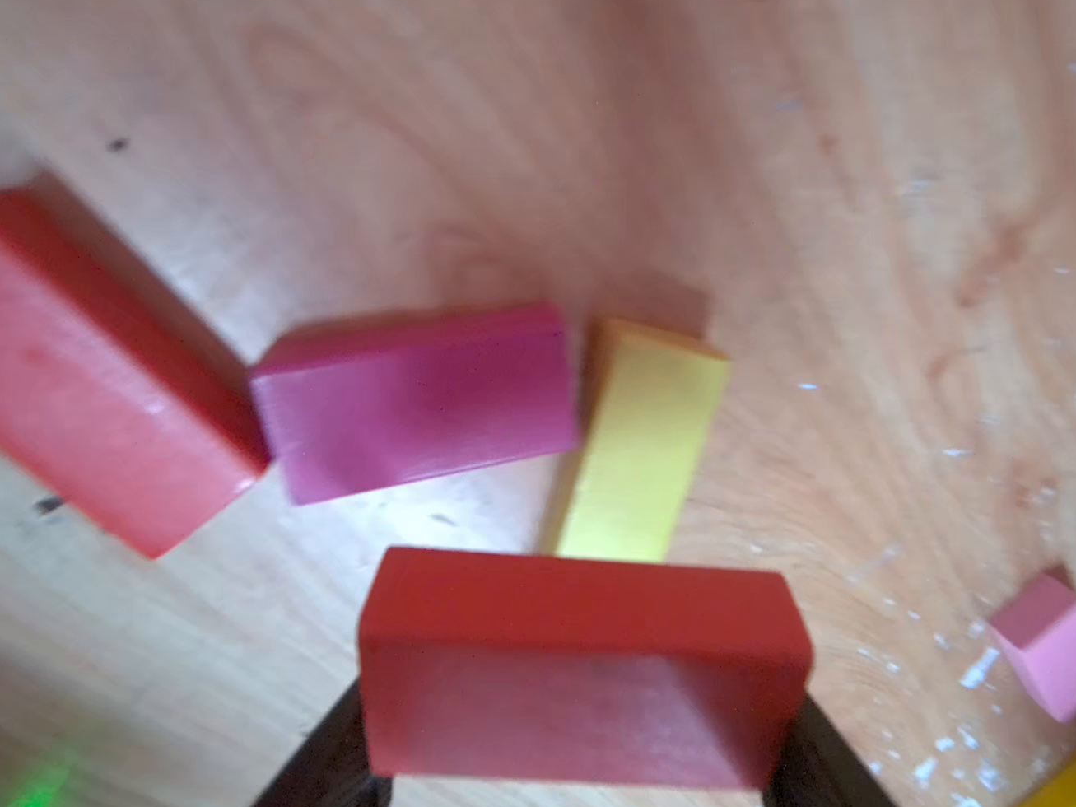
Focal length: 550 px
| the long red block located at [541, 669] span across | 31 mm |
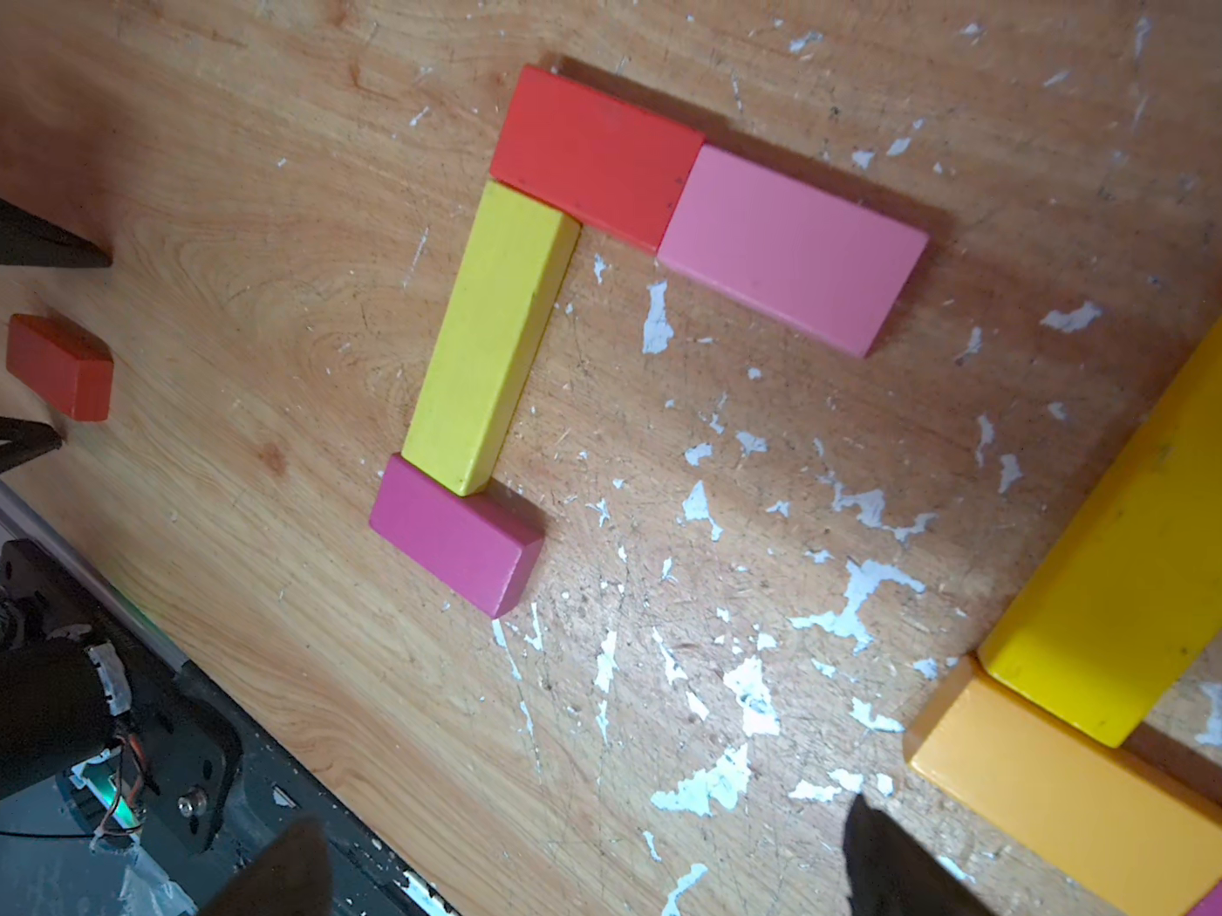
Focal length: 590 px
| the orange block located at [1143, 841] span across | 30 mm |
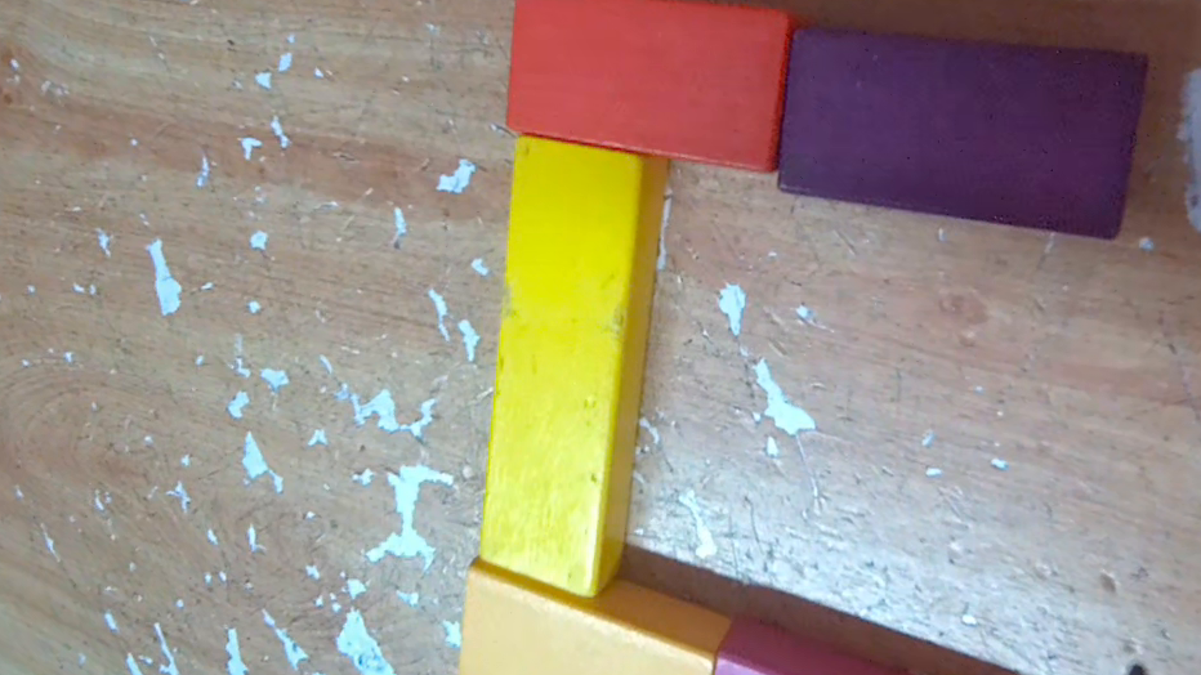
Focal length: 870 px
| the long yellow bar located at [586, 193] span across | 32 mm |
